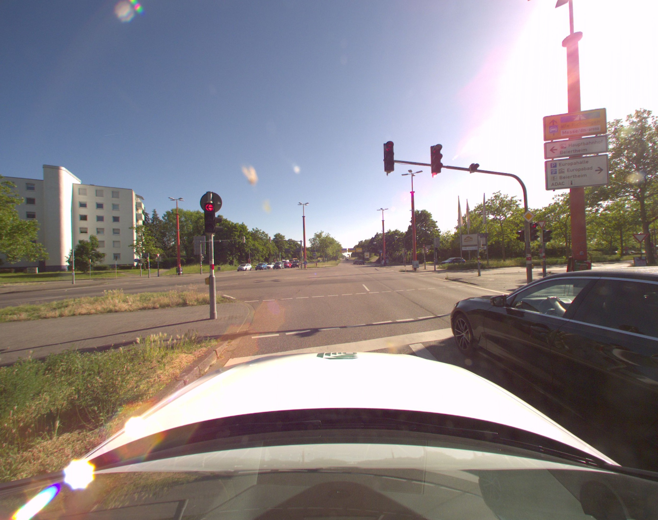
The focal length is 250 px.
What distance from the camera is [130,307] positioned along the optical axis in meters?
8.72

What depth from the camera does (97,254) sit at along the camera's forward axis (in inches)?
1737

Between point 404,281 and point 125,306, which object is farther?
point 404,281

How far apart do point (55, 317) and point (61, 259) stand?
59720 millimetres

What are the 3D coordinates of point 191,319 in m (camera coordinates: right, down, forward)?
(-4.00, 1.68, 6.94)

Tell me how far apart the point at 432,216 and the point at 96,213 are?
8023 centimetres

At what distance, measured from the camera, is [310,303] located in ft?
30.4

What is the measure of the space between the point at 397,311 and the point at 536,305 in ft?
14.9

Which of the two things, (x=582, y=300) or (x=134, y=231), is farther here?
(x=134, y=231)

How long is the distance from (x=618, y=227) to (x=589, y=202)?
17.9 ft

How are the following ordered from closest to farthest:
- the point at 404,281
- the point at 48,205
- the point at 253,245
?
the point at 404,281, the point at 48,205, the point at 253,245

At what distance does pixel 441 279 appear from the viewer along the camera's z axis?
1745 centimetres

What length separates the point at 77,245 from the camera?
172 ft

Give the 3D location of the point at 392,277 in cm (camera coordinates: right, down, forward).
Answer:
(481, 155, 2029)

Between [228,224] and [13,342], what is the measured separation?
6417cm

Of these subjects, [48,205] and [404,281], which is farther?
[48,205]

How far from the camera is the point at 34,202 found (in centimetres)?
4928

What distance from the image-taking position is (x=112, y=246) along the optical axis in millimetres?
55171

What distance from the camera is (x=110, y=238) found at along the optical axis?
180 feet

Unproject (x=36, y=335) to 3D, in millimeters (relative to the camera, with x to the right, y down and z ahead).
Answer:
(-7005, 1785, 5815)

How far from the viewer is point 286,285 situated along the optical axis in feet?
50.4

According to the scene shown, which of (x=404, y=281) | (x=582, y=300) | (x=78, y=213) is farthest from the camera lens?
(x=78, y=213)

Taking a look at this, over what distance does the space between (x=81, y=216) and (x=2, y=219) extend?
2595cm
